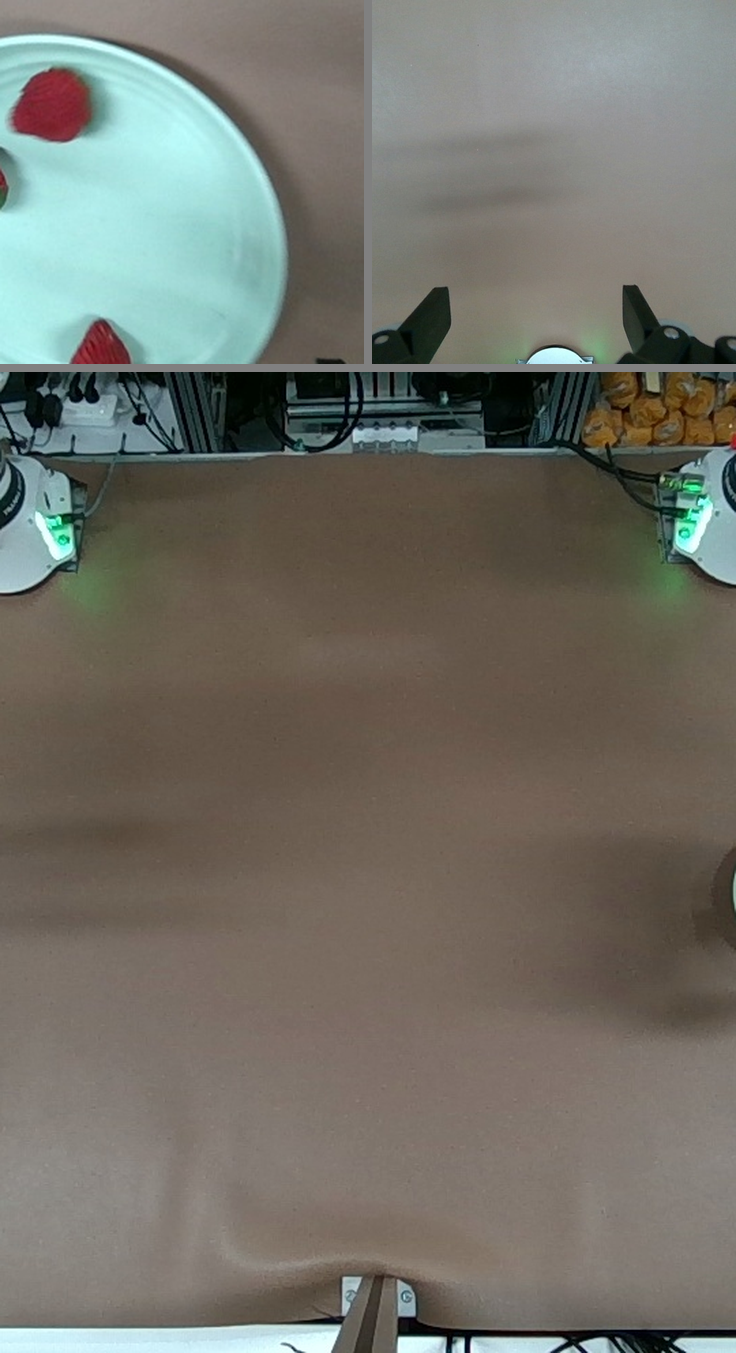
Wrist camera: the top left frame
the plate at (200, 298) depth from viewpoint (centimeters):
29.9
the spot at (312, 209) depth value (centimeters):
28.3
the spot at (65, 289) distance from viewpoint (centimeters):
30.8
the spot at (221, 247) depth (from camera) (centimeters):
28.6
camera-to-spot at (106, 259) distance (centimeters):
30.0
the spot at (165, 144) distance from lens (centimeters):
27.4
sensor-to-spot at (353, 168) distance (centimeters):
27.3
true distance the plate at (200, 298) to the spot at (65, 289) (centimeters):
6.9
